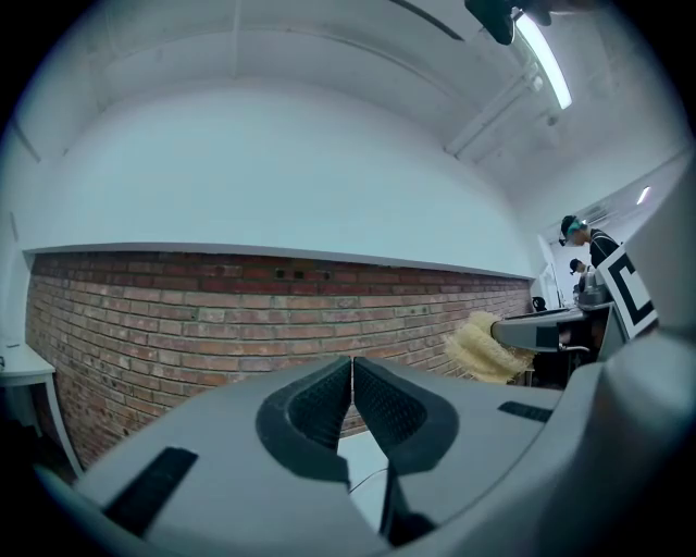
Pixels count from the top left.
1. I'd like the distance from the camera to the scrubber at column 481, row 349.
15.5 cm or so.
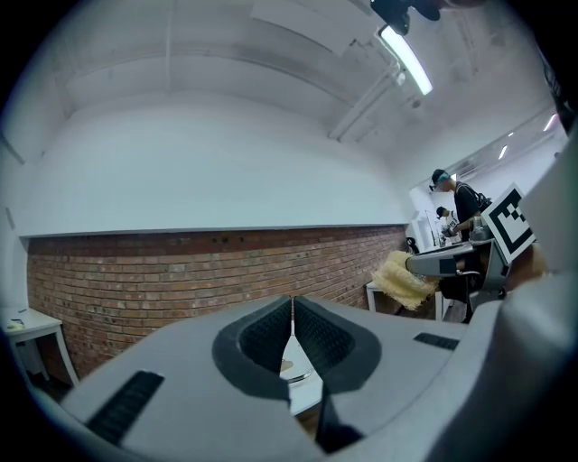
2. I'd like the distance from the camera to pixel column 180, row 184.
73.3 cm or so.
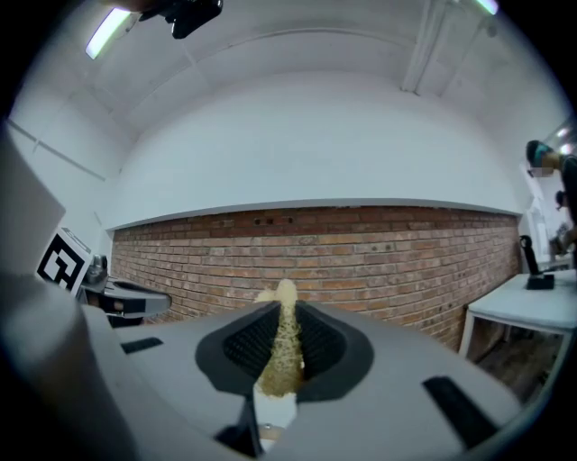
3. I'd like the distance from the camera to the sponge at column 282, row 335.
9.8 cm or so.
